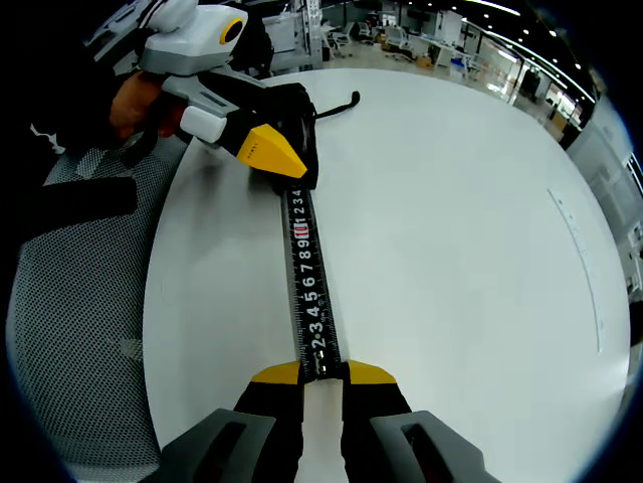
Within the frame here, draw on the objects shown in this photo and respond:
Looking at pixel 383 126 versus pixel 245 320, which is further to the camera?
pixel 383 126

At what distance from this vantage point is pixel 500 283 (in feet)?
0.433

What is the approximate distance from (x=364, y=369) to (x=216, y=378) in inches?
4.11

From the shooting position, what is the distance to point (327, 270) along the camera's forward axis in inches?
5.82

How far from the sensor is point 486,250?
0.474 ft

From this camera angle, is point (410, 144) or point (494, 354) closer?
point (494, 354)

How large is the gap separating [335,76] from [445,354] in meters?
0.496

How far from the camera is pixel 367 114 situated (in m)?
0.229

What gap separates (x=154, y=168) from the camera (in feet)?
0.697

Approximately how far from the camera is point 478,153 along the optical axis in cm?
19.4

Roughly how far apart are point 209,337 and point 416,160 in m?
0.243

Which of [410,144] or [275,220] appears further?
[410,144]

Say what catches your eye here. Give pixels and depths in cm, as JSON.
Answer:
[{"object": "blade", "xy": [307, 273], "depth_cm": 13.3}, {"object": "tape measure", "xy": [292, 122], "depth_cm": 15.0}]

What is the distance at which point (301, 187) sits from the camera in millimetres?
172

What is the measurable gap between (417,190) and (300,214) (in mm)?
105

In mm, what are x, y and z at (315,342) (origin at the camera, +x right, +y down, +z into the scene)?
(-5, 47, 109)

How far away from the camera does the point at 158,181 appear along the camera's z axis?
0.713 feet

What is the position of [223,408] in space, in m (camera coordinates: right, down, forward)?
(-0.073, 0.109, 0.111)
